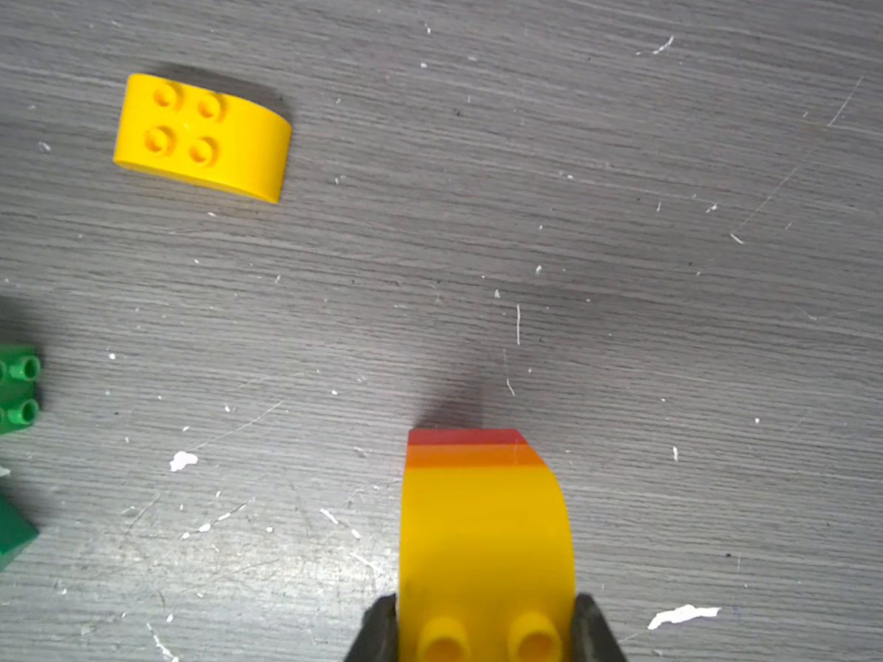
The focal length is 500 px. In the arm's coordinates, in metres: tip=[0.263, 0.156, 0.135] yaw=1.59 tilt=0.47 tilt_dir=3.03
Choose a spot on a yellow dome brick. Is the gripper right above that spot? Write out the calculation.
Yellow dome brick: at (486, 525)
Where the gripper would land: (494, 619)
Offset right in the image ≈ -0.002 m
Offset up in the image ≈ 0.017 m
Image right, in the arm's axes = (cos(yaw), sin(yaw)) = (cos(1.59), sin(1.59)) = (-0.019, 1.000)
Image up, in the arm's axes = (-sin(yaw), cos(yaw)) = (-1.000, -0.019)
Move = offset right × image right + offset up × image up = -0.002 × (-0.019, 1.000) + 0.017 × (-1.000, -0.019) = (-0.017, -0.002) m
Goal = tip + move = (0.263, 0.156) + (-0.017, -0.002) = (0.246, 0.154) m
Distance to move = √((-0.017)² + (-0.002)²) = 0.017 m
Lined up (within 0.02 m)? 0.017 < 0.02, so yes
